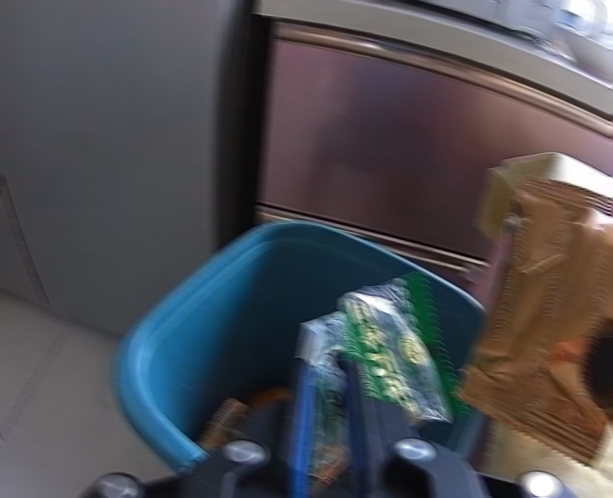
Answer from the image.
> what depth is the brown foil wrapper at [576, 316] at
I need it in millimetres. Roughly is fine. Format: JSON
{"value_mm": 132}
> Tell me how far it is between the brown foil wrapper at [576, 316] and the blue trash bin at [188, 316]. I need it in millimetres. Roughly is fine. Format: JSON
{"value_mm": 216}
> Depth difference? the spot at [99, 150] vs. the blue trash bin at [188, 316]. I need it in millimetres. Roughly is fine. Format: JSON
{"value_mm": 355}
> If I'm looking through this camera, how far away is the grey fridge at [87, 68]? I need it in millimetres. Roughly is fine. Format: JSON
{"value_mm": 518}
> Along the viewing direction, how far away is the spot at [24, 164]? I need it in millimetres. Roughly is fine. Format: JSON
{"value_mm": 658}
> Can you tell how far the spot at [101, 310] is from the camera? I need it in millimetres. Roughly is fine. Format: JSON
{"value_mm": 888}
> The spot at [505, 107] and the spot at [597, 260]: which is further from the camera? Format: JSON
{"value": "spot at [505, 107]"}
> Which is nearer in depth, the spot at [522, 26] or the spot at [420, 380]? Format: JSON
{"value": "spot at [420, 380]"}
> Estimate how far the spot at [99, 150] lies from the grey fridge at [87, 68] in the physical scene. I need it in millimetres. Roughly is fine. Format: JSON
{"value_mm": 141}
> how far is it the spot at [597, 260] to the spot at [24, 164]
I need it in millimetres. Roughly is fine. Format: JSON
{"value_mm": 865}
